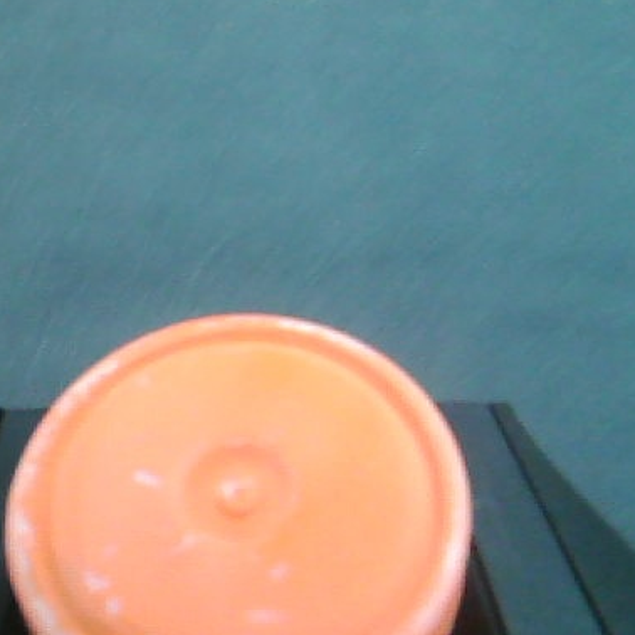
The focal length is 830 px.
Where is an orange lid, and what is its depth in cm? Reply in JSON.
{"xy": [242, 491], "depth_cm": 8.5}
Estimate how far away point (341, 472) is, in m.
0.087
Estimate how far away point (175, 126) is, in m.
0.347
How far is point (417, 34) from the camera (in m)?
0.417
